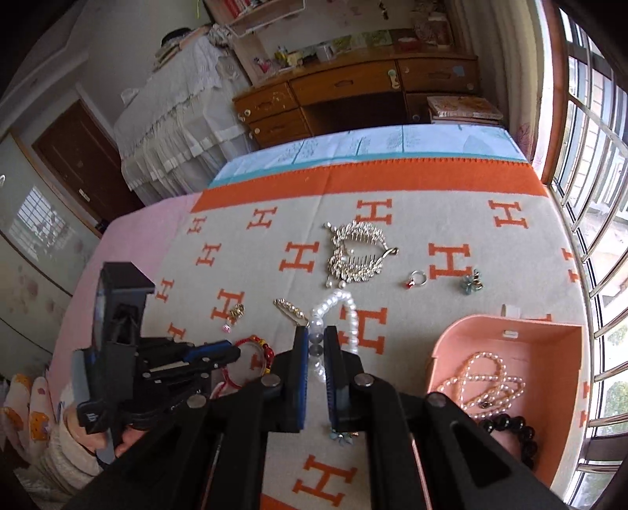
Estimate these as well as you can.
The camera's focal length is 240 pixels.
1. Does the spot at <313, 95> lie farther from the camera than the spot at <119, 237>?
(A) No (B) Yes
A
2. Does the spot at <238, 155> lie farther from the camera than the spot at <442, 316>?
(A) Yes (B) No
A
3. Does the spot at <347, 117> lie farther from the camera than the spot at <323, 235>?
(A) Yes (B) No
A
4. Give me the direct distance from the spot at <313, 95> to the spot at <119, 237>.
(A) 88.3 cm (B) 131.2 cm (C) 40.0 cm (D) 59.4 cm
B
5. Distance, the spot at <442, 316> to the spot at <203, 146>?
(A) 76.1 cm (B) 148.1 cm
B
6. Looking at this photo, what's the depth of the spot at <203, 146>?
(A) 118.0 cm (B) 196.4 cm
A
